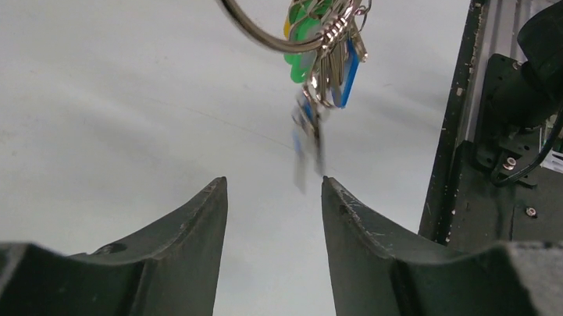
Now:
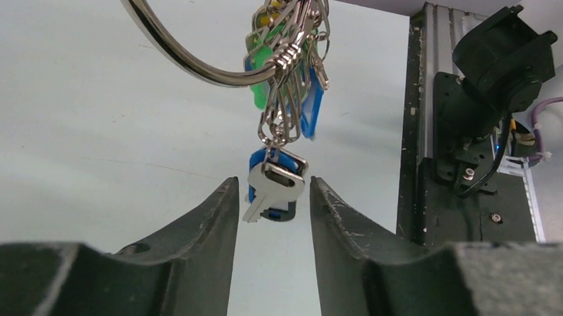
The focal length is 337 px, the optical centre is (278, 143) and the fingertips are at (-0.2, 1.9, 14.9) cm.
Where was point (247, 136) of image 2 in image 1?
[285, 94]
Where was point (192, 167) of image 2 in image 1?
[229, 117]
